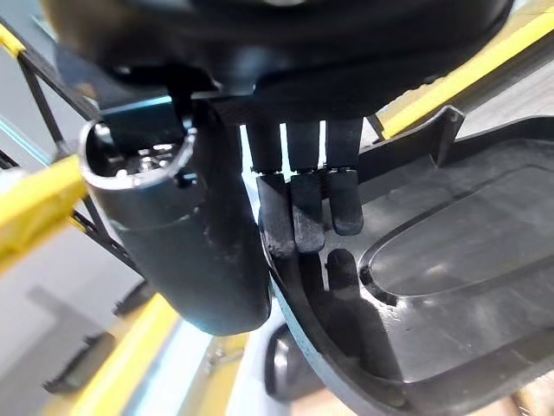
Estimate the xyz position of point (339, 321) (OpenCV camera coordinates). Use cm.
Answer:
(2.8, 4.8, 11.5)

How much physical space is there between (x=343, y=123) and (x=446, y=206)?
109 millimetres

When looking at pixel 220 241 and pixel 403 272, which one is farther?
pixel 403 272

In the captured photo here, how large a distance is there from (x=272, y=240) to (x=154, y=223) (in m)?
0.059

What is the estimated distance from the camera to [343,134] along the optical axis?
0.110m

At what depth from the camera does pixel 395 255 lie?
0.150 m

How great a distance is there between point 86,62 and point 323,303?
0.371 ft

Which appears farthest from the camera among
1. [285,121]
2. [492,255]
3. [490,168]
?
[490,168]

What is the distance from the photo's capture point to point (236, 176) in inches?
2.75

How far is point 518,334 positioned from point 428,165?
0.134m

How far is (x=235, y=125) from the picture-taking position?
71mm

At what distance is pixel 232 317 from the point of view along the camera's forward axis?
8.1cm

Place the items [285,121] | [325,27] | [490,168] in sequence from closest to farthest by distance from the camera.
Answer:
[325,27]
[285,121]
[490,168]

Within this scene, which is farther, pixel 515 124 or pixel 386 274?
pixel 515 124

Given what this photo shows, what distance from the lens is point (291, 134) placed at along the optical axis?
0.353 feet

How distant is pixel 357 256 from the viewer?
0.153m

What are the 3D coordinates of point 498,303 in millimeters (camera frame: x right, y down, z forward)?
(98, 40, 115)

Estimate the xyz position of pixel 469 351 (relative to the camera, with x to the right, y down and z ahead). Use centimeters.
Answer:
(7.5, 5.4, 10.2)

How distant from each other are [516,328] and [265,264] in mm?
106

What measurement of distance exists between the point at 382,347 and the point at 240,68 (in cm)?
11.4

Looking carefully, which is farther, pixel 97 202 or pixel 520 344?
pixel 520 344

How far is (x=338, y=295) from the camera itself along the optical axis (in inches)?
4.89

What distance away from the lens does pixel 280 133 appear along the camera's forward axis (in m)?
0.109
